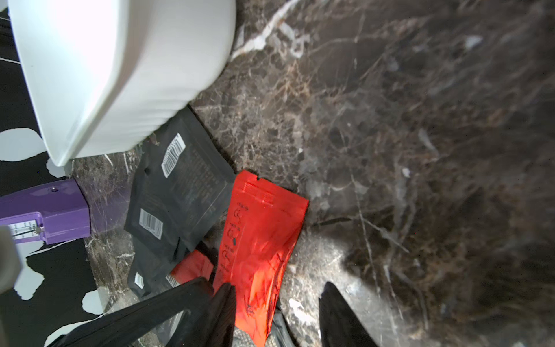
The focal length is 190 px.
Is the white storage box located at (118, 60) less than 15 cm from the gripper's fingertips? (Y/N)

Y

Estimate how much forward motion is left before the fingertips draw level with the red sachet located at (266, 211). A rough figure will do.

3 cm

